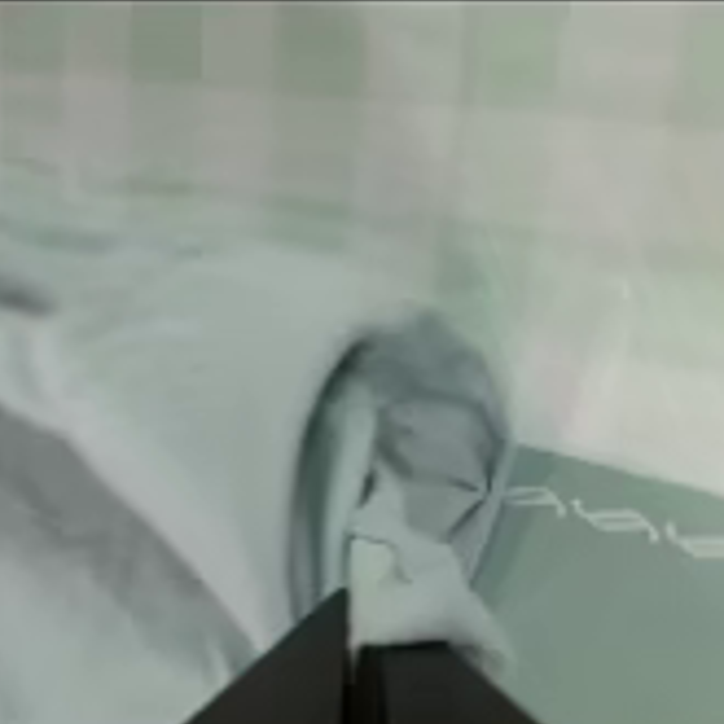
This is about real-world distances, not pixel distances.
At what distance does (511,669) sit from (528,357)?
123 millimetres

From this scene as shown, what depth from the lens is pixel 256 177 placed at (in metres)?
0.422

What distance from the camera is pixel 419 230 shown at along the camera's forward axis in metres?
0.389

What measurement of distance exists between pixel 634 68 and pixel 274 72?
144mm

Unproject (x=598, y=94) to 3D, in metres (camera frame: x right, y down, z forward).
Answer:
(0.081, -0.092, 0.353)

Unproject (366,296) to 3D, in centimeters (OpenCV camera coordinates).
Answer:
(0.2, -2.6, 40.0)

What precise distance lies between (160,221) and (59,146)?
67 mm

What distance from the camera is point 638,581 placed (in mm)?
360

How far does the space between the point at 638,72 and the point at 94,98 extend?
241mm

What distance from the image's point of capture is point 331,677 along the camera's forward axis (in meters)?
0.148

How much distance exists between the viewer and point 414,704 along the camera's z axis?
13.8cm

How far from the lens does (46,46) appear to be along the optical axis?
1.533 feet

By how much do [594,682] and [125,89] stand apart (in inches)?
12.44

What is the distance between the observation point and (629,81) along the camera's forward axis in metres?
0.348

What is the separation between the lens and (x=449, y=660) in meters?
0.154

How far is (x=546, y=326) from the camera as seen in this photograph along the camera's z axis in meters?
0.369

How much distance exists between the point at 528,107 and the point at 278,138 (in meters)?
0.106

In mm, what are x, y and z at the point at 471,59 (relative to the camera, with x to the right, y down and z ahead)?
(40, -110, 373)
